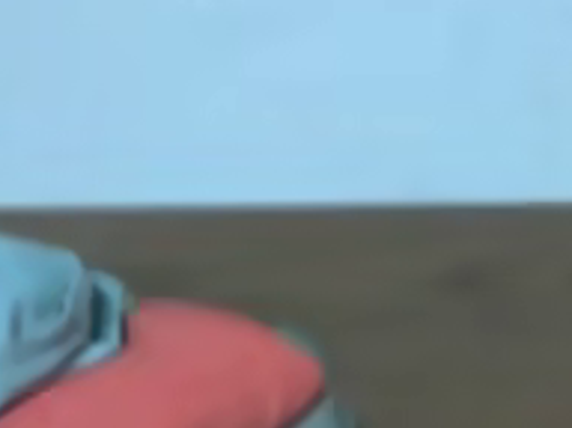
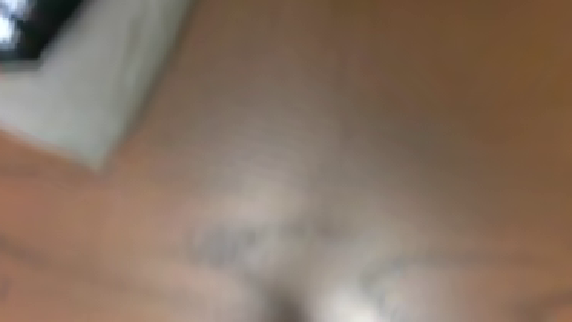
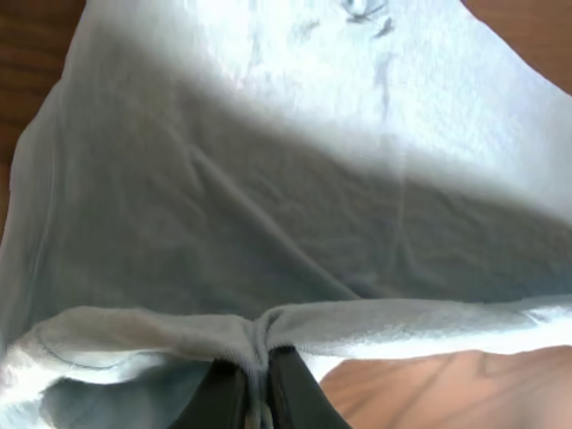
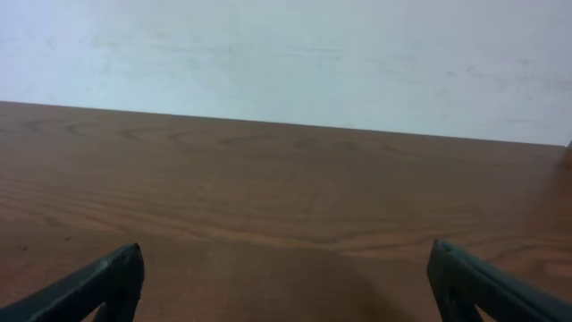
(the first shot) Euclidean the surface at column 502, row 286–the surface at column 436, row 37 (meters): 0.171
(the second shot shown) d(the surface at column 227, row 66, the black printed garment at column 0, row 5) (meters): 0.105
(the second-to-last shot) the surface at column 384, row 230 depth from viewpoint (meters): 0.293
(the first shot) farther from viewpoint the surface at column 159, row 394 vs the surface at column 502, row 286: surface at column 502, row 286
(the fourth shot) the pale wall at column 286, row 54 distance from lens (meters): 0.550
